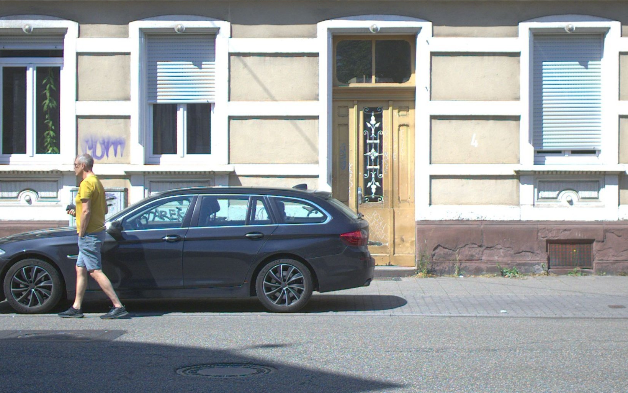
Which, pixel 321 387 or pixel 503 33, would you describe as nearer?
pixel 321 387

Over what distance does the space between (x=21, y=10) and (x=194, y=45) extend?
272 cm

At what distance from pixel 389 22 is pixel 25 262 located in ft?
23.8

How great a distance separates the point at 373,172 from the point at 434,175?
96cm

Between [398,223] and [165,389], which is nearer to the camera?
[165,389]

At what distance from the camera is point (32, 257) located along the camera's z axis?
1570 cm

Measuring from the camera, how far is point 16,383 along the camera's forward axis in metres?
9.64

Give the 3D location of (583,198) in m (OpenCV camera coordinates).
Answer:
(4.14, 0.03, 20.13)

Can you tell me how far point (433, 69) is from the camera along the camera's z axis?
795 inches

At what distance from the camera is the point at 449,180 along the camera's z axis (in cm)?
2020

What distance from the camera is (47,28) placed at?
20.3 m

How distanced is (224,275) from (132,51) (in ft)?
19.8

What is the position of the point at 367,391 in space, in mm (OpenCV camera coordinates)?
(377, 1364, 9232)

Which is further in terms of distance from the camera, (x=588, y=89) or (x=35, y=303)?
(x=588, y=89)

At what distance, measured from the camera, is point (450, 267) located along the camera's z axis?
20.1 meters

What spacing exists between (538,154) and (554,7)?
7.42 ft

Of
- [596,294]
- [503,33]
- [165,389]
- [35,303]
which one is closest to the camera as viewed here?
[165,389]

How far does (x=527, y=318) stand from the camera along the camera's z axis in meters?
15.2

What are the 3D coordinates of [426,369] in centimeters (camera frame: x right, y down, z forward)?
(89, 135, 1033)

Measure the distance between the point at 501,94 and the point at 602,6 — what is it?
204 centimetres

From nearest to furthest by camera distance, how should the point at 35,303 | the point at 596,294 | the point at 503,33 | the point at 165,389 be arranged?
the point at 165,389 → the point at 35,303 → the point at 596,294 → the point at 503,33

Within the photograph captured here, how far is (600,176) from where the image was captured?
20157 millimetres

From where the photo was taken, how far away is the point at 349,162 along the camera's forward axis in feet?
67.3
